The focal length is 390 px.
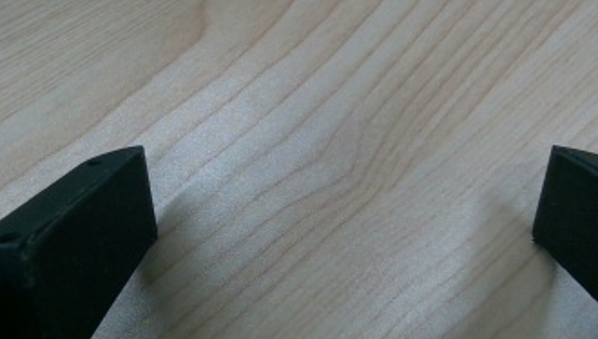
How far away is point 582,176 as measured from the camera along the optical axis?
0.07 m

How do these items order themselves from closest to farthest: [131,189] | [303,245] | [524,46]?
[131,189]
[303,245]
[524,46]

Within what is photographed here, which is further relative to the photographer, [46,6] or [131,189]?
[46,6]

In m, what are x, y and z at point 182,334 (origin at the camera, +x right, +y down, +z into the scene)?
(-0.027, 0.038, 0.093)

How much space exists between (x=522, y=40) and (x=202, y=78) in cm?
10.1

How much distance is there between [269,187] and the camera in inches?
4.15

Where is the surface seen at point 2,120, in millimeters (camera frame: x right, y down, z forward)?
(-86, -14, 115)

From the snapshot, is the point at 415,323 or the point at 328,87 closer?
the point at 415,323

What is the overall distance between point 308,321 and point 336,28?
0.288 feet

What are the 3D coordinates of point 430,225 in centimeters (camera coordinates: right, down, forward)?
(3.4, 1.4, 10.0)

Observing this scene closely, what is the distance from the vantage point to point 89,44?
0.411 feet

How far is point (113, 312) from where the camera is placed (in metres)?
0.10

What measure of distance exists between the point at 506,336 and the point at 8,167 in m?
0.14

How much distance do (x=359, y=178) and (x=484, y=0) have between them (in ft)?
0.26

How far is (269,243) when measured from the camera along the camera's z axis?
10.0 centimetres

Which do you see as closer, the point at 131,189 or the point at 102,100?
the point at 131,189

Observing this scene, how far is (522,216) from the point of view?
10.0 centimetres

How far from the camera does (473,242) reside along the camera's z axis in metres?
0.10

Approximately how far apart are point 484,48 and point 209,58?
0.283 ft

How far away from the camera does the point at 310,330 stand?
0.301ft

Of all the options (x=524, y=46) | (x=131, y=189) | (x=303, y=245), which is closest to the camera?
(x=131, y=189)

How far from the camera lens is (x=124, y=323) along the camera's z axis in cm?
9.4
